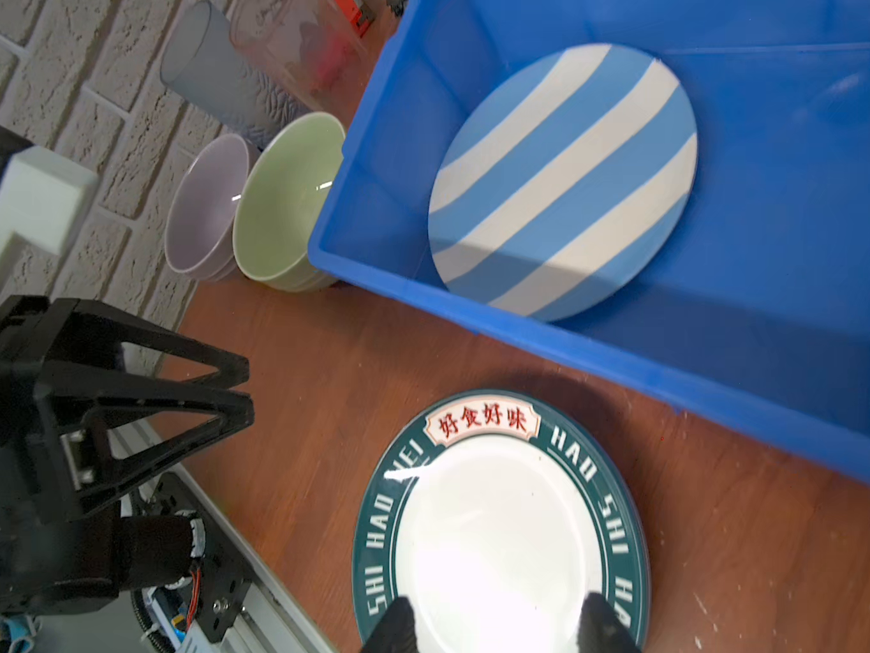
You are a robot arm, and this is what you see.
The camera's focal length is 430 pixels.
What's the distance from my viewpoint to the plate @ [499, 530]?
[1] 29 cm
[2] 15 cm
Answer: 1
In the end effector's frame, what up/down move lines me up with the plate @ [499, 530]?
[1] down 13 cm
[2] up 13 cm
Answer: 1
